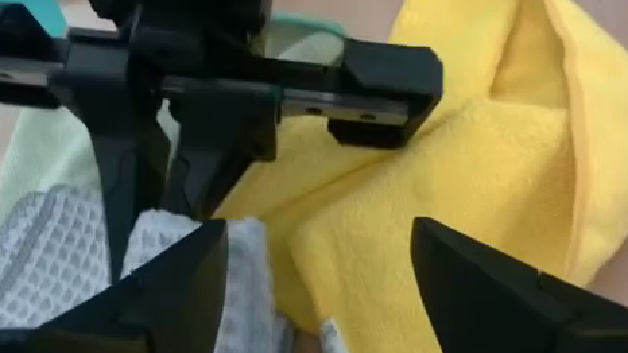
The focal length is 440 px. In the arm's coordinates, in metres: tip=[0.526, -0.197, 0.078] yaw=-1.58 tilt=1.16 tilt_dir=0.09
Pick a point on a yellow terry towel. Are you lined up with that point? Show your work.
Yellow terry towel: at (495, 174)
Where the gripper would land if it went straight down: (350, 339)
Error right in the image ≈ 0.062 m
Error up in the image ≈ 0.050 m
Image right, in the arm's axes = (cos(yaw), sin(yaw)) = (cos(-1.58), sin(-1.58)) = (-0.009, -1.000)
Image up, in the arm's axes = (-sin(yaw), cos(yaw)) = (1.000, -0.009)
Move = error right × image right + error up × image up = 0.062 × (-0.009, -1.000) + 0.050 × (1.000, -0.009) = (0.049, -0.062) m
Target = tip + move = (0.526, -0.197) + (0.049, -0.062) = (0.575, -0.259) m
Distance to move = √(0.049² + (-0.062)²) = 0.079 m
Lined up (within 0.02 m)? 0.079 ≥ 0.02, so no
